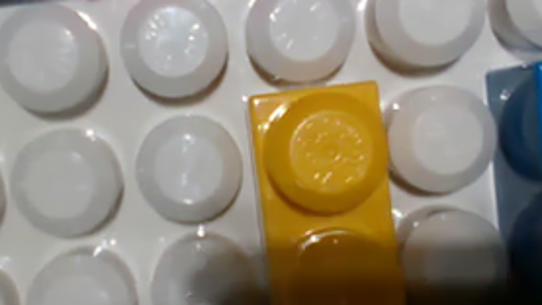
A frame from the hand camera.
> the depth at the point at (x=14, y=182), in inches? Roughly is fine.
Around 9 inches.
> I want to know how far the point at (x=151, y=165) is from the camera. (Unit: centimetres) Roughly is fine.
Close to 22 centimetres.
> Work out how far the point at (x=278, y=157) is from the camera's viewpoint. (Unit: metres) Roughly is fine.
Depth: 0.20 metres.
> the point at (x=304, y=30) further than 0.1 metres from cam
yes
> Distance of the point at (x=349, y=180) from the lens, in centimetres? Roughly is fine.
Roughly 20 centimetres.
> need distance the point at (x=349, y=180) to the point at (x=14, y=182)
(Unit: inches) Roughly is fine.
Estimated: 3 inches.
